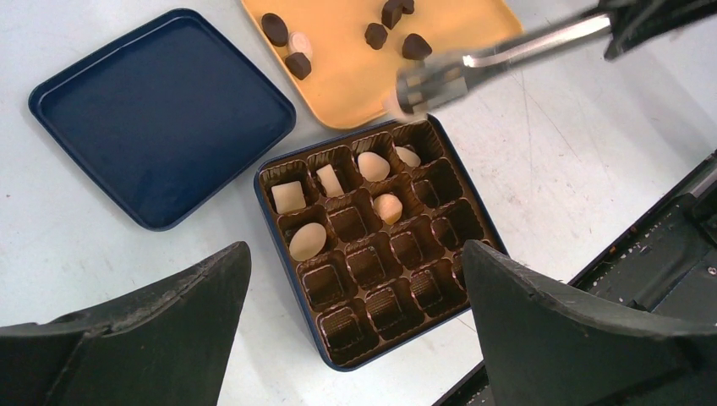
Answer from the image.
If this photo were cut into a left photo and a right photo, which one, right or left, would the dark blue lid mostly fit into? left
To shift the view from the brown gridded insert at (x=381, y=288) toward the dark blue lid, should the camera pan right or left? left
